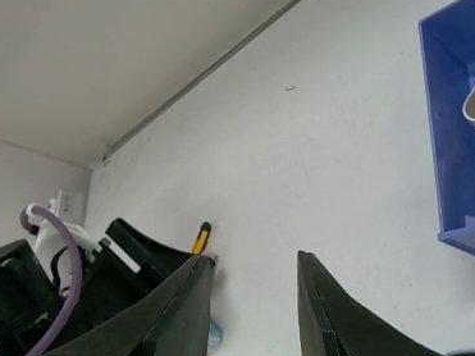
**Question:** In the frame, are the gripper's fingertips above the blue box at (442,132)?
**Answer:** No.

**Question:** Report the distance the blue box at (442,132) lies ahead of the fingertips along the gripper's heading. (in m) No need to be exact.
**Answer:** About 0.17 meters along the axis.

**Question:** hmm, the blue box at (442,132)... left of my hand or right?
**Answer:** The blue box at (442,132)? right.

